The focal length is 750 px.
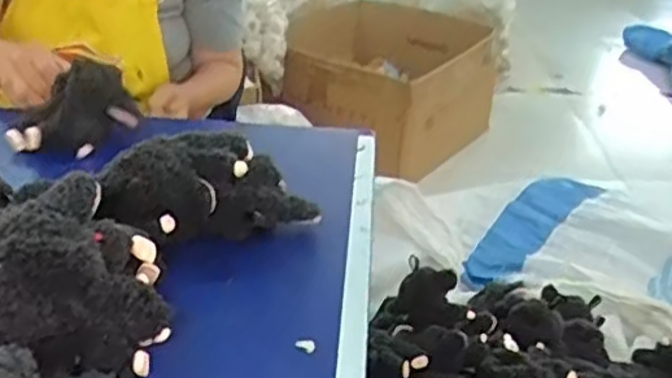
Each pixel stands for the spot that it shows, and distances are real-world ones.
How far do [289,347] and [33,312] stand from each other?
0.569ft

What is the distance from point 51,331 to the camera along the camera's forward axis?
1.432 feet

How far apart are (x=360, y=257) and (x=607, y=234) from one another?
1010 millimetres

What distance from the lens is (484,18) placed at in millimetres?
2156

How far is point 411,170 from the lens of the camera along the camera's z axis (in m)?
1.862

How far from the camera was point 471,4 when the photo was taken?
2132mm

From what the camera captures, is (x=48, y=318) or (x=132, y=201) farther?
(x=132, y=201)

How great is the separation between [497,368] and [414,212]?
1.622 feet

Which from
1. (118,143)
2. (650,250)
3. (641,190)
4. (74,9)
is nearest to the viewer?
(118,143)

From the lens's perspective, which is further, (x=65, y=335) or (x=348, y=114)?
(x=348, y=114)

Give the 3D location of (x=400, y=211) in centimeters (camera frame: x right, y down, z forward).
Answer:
(12.7, 4.4, 147.9)

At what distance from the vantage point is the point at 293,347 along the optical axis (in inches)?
20.37

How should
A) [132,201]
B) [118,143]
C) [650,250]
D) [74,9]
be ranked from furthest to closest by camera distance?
1. [650,250]
2. [74,9]
3. [118,143]
4. [132,201]

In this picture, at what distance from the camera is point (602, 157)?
2147 mm

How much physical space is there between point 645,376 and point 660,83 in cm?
150.4

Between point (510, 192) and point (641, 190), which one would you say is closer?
point (510, 192)

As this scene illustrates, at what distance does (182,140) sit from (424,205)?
3.078ft

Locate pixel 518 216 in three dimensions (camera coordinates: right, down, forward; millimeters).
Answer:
(382, 57, 1577)

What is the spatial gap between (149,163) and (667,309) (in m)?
1.036

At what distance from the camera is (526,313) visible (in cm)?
115.4

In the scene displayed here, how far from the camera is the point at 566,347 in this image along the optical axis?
3.627 ft

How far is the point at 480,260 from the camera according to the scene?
4.867 ft

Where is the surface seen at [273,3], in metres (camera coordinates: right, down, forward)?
(-0.142, -0.419, 1.688)
